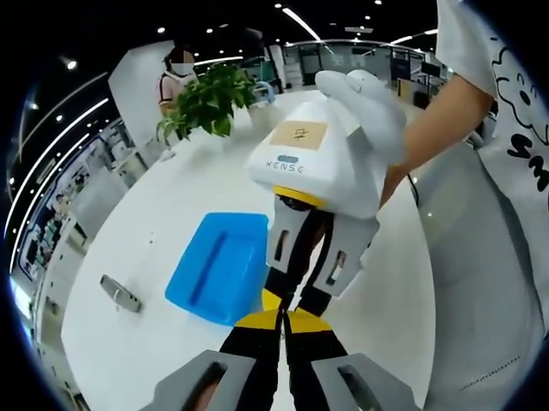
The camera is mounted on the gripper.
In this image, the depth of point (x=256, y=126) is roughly 57.5 cm.
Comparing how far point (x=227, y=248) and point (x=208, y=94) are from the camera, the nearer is point (x=227, y=248).
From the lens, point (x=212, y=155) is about 63.5 cm away.
